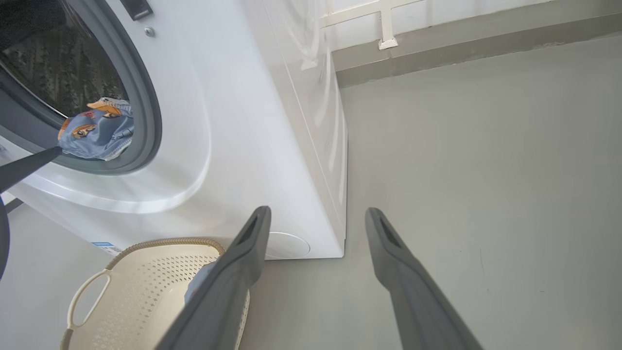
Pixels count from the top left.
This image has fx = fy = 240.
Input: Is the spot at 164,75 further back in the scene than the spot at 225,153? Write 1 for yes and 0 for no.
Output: 0
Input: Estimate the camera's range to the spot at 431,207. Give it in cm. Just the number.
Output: 47.5
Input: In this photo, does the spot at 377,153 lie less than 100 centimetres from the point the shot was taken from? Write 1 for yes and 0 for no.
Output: 1
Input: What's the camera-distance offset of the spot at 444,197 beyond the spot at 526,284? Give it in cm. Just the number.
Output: 14.5
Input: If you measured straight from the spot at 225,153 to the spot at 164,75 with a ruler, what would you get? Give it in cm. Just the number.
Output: 10.0
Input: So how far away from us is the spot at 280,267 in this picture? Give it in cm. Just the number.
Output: 48.7
